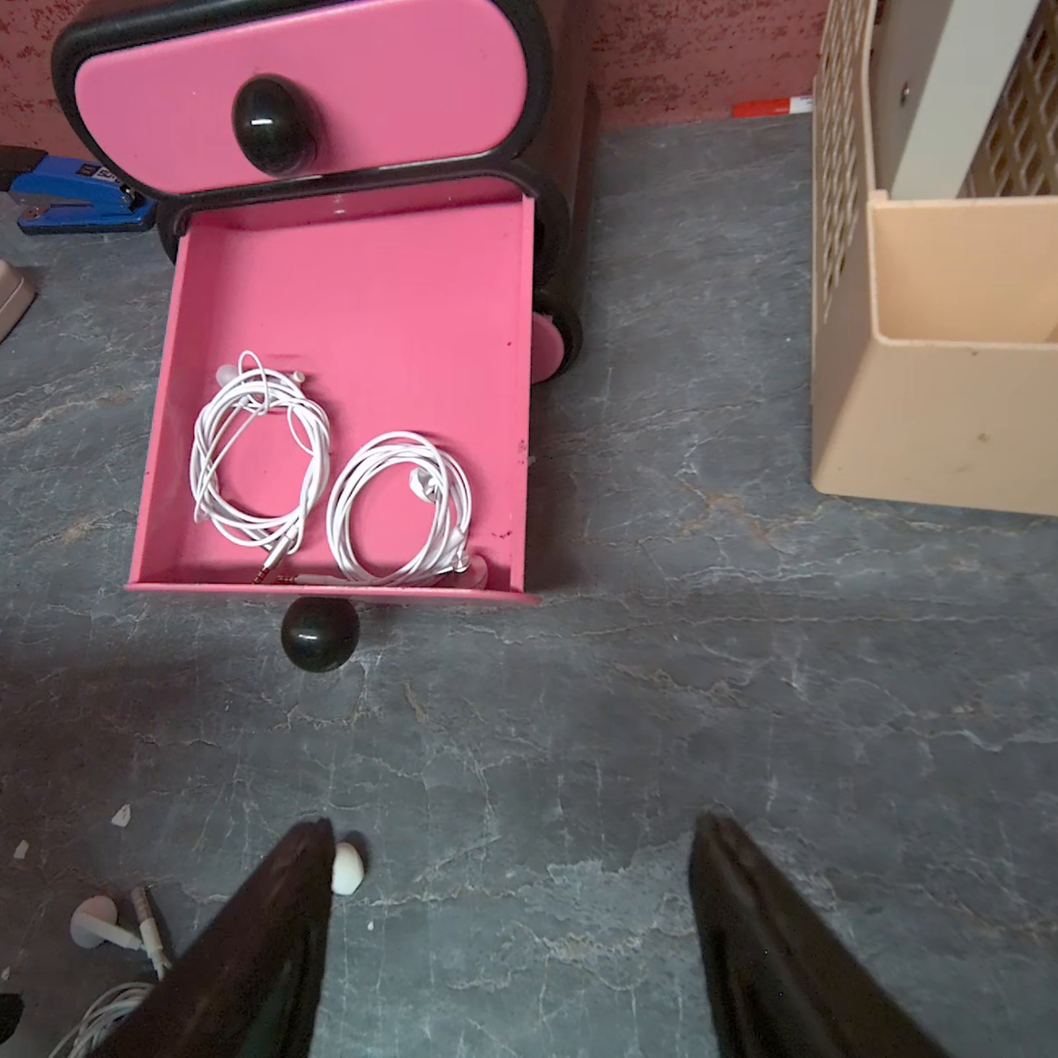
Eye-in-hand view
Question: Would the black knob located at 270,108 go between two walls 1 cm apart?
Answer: No

